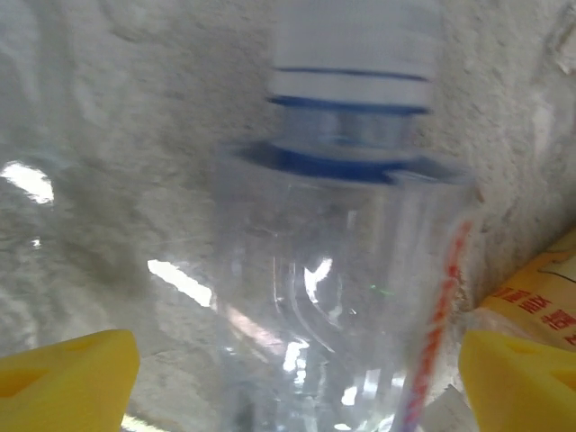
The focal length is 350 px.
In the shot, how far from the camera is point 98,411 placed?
77 mm

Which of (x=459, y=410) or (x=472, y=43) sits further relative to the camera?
(x=459, y=410)

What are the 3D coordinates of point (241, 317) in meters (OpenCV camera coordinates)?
(-0.017, 0.033, 0.116)

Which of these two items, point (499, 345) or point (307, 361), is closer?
point (499, 345)

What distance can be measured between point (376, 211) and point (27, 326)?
0.107 meters

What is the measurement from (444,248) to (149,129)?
10.3 centimetres

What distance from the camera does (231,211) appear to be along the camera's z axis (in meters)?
0.104

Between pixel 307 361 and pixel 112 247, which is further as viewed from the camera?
pixel 307 361

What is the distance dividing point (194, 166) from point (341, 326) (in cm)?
7.0

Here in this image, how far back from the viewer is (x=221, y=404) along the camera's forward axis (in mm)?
130

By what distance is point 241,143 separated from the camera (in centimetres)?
9.8

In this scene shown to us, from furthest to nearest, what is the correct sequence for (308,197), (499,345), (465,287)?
(465,287) → (308,197) → (499,345)

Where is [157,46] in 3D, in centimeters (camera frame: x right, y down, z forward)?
(-3.3, -4.1, 8.5)

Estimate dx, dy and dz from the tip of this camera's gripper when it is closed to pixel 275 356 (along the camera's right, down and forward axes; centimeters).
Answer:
(-0.7, 1.3, 2.8)

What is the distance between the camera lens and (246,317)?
0.381 feet

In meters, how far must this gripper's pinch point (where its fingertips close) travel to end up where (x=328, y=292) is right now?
0.025

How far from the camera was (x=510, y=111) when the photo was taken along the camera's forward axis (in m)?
0.117

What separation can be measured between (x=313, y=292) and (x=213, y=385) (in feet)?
0.173

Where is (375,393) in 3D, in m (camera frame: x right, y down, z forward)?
(0.031, 0.066, 0.130)

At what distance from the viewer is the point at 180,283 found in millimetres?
109

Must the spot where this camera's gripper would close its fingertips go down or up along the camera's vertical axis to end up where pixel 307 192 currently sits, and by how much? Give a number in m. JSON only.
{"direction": "up", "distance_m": 0.042}

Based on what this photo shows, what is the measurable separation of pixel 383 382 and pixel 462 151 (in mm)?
87

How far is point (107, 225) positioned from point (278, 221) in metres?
0.047

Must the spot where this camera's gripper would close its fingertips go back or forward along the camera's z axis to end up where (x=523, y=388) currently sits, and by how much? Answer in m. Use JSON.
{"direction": "back", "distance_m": 0.025}

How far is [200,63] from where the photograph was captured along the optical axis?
89mm

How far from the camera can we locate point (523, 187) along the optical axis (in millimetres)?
130

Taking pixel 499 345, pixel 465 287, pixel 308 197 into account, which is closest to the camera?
pixel 499 345
